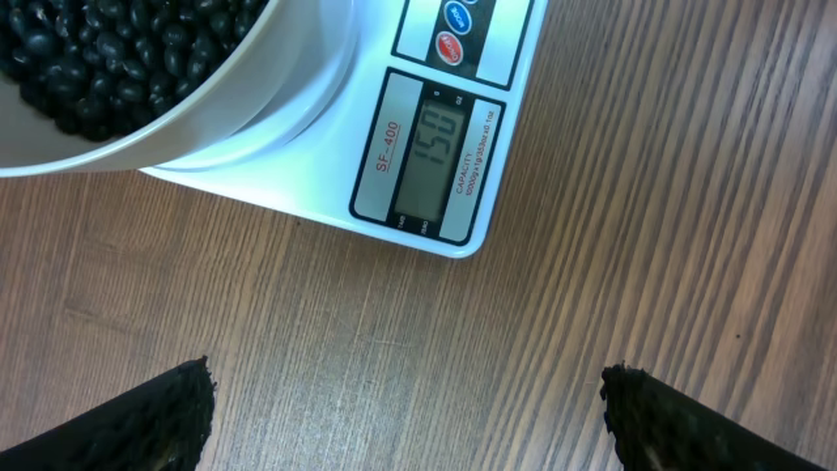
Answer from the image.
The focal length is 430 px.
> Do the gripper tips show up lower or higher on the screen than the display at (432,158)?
In the 2D image, the gripper tips appear lower than the display at (432,158).
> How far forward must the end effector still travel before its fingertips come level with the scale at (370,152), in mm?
Estimated 112 millimeters.
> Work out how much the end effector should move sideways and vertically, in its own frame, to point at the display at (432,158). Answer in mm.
Shift 6 millimeters to the right and 20 millimeters up.
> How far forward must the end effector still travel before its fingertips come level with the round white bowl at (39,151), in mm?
Estimated 71 millimeters.
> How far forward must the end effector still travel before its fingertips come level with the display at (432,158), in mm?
Estimated 113 millimeters.
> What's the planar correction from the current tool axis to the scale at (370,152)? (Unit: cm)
Aligning the claw with the scale at (370,152) in the gripper's frame takes 2.1 centimeters to the left and 2.4 centimeters up.
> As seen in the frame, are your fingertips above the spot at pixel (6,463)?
Yes.
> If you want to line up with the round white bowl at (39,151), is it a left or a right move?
Going by the photo, left.
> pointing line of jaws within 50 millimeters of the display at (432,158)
yes
